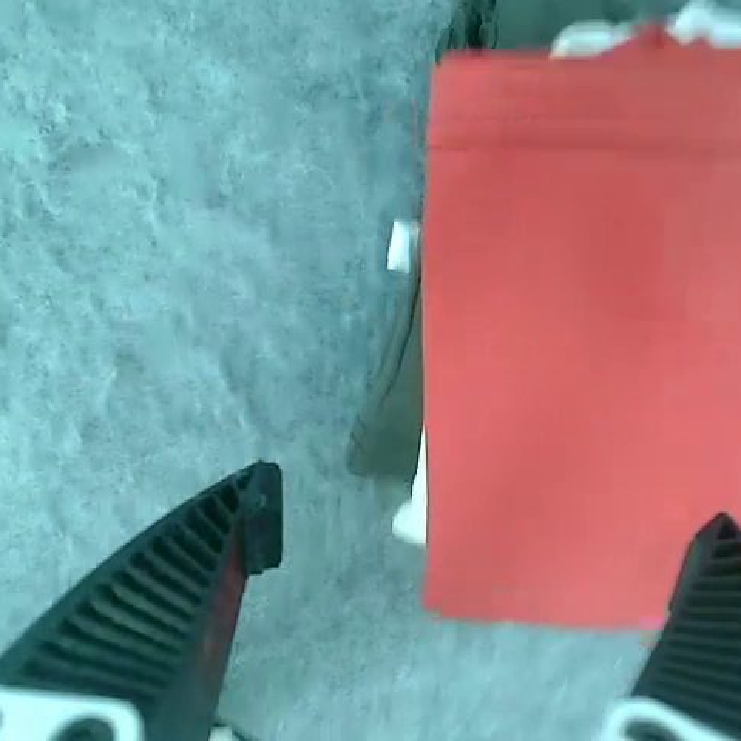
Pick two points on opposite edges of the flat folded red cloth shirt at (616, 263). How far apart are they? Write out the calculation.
True span ≈ 15.3 cm
Edge pixels: (616, 43), (616, 627)
Span in pixels = 627 - 43 = 584 px
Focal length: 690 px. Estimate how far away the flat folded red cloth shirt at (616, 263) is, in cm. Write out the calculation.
Depth = focal length · true span / span in pixels = 690 · 15.3 / 584 = 18.1 cm
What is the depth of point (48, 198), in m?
0.224
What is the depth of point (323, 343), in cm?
23.8
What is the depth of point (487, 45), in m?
0.201
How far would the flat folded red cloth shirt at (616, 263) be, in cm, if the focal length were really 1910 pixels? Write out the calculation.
Depth = focal length · true span / span in pixels = 1910 · 15.3 / 584 = 50.0 cm
